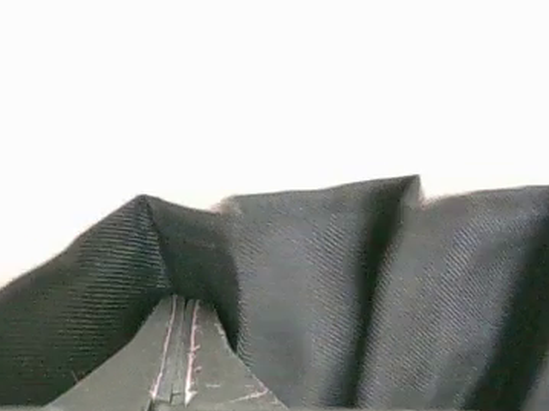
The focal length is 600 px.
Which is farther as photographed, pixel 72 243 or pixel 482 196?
pixel 482 196

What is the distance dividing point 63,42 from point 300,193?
2.51 inches

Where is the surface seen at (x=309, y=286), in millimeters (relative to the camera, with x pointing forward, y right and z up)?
(154, 9, -21)

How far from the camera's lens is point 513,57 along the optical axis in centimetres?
16.4

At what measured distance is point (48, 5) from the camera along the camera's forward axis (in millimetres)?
110

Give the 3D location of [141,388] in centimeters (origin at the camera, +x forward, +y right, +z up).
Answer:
(8.5, -1.9, -2.7)

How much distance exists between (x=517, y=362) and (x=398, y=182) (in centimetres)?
7.5

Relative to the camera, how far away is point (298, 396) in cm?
16.0

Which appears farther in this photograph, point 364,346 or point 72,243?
point 364,346

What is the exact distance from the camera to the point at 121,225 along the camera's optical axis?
0.129m

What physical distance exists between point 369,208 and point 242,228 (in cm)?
3.7

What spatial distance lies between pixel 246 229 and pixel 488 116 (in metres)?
0.075

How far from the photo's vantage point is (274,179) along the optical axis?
14.5cm

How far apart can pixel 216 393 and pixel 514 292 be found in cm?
13.0

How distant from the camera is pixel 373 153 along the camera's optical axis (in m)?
0.155

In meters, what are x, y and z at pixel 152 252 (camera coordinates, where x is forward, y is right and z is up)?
(0.133, -0.028, -0.011)

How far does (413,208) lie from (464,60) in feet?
0.127

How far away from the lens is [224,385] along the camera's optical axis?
0.286 feet

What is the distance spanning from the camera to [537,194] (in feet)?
0.598

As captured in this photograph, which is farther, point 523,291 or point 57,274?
point 523,291

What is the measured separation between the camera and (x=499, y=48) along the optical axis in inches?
6.35
